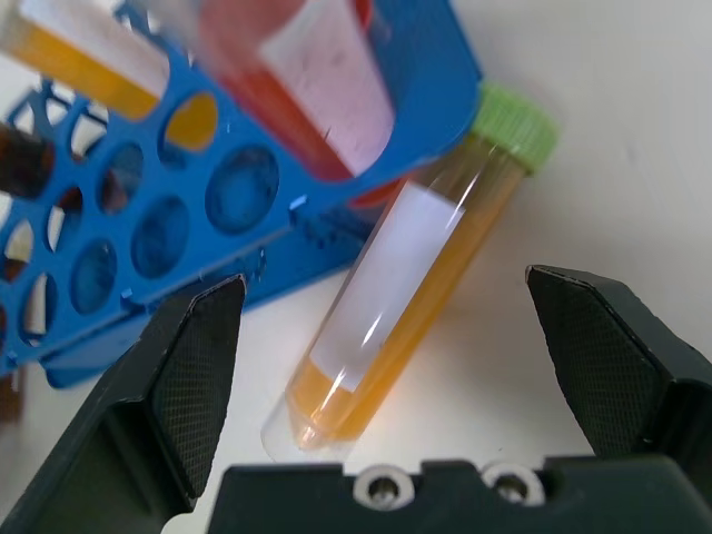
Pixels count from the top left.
The scene depth at the yellow tube at (x=405, y=295) is 12.4cm.
The scene depth at the spot at pixel (x=350, y=176) is 10.7cm.
The scene depth at the spot at pixel (x=230, y=151) is 12.6cm.
The scene depth at the spot at pixel (x=492, y=316) is 14.1cm.
The scene depth at the spot at pixel (x=536, y=267) is 10.5cm.
The scene depth at the spot at pixel (x=389, y=178) is 10.7cm.
